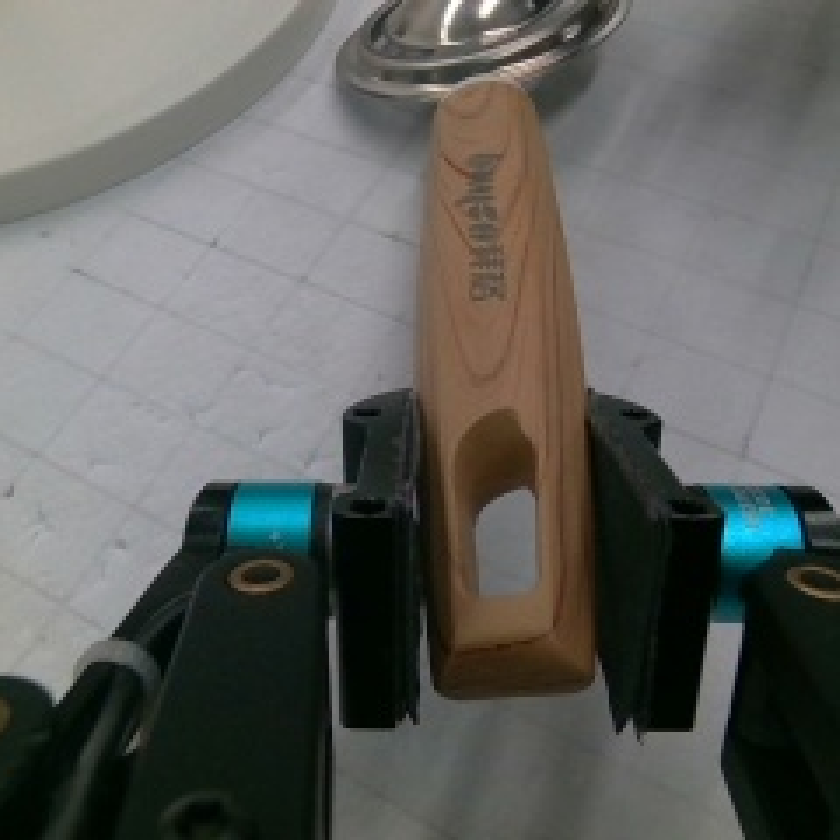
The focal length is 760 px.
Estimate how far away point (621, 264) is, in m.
0.162
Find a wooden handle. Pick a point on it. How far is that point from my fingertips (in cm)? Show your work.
Where the fingertips would meet: pixel (485, 470), depth ~ 11.4 cm
Wooden handle: pixel (498, 376), depth ~ 9.1 cm
Ahead = object depth - fingertip depth = 9.1 - 11.4 = -2.3 cm
Right of the fingertips ~ 0.0 cm
Down from the fingertips ~ -1.3 cm
Straight-line distance = sqrt(ahead**2 + right**2 + down**2) = sqrt((-2.3)**2 + 0.0**2 + (-1.3)**2) = 2.6 cm
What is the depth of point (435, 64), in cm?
17.8
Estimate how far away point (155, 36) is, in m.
0.190
